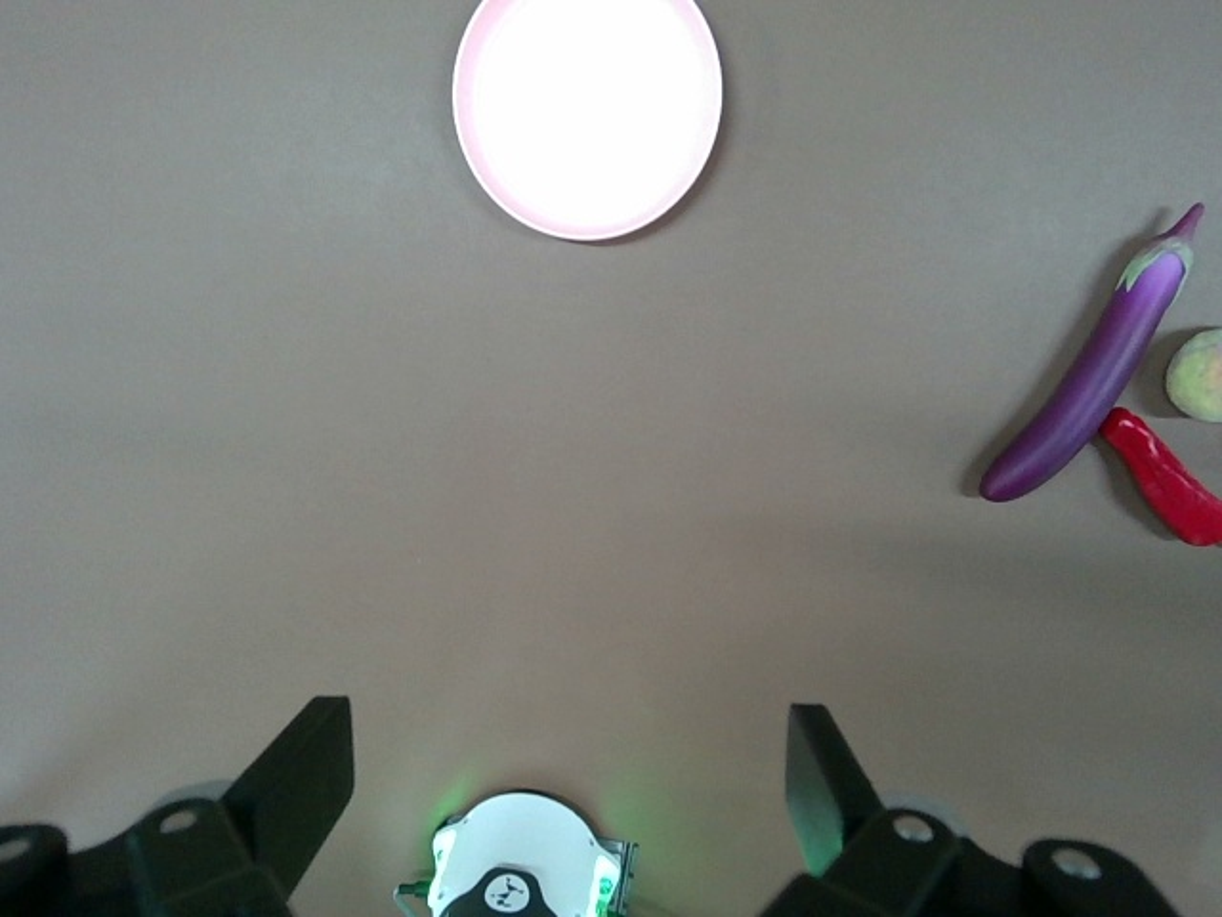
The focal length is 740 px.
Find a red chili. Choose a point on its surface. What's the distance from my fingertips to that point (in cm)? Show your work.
Where the fingertips would meet: at (570, 746), depth: about 16.4 cm
Red chili: at (1180, 501), depth: about 56.9 cm
Forward = object depth - fingertip depth = 56.9 - 16.4 = 40.5 cm
Right of the fingertips: about 44.8 cm
Down from the fingertips: about -3.5 cm
Total distance = sqrt(forward^2 + right^2 + down^2) = sqrt(40.5^2 + 44.8^2 + (-3.5)^2) = 60.5 cm
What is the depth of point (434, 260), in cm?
60.2
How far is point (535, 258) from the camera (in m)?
0.594
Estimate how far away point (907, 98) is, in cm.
54.1
